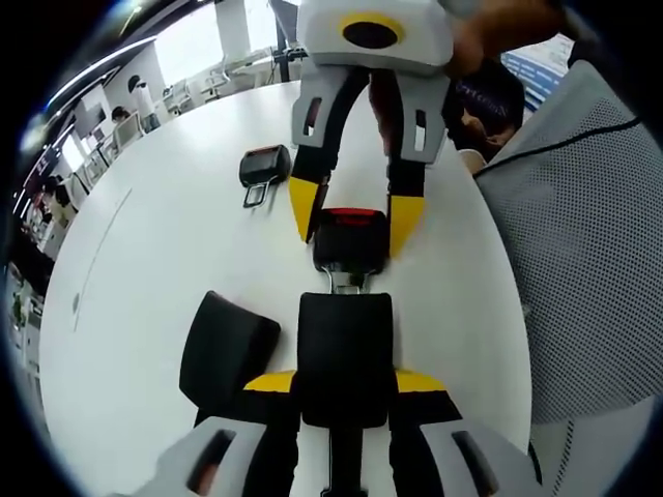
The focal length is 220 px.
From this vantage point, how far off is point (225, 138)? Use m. 0.281 m
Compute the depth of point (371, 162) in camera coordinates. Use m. 0.225 m
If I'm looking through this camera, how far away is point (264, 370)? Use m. 0.123 m
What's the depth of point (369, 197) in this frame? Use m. 0.198 m
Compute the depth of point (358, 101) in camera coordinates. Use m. 0.323 m
